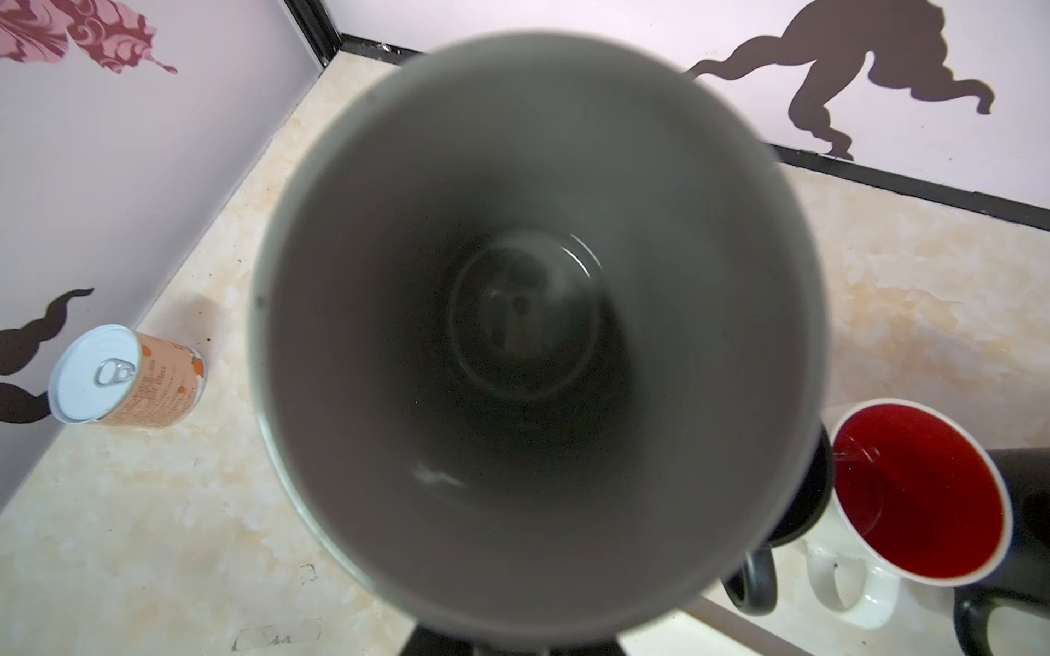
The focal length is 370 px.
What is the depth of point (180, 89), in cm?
40.0
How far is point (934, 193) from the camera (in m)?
0.34
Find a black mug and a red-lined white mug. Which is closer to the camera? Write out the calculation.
Black mug: pixel (749, 586), depth ≈ 18.6 cm
Red-lined white mug: pixel (916, 515), depth ≈ 22.8 cm
Depths: 18.6 < 22.8
Answer: black mug
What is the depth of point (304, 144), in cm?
43.6
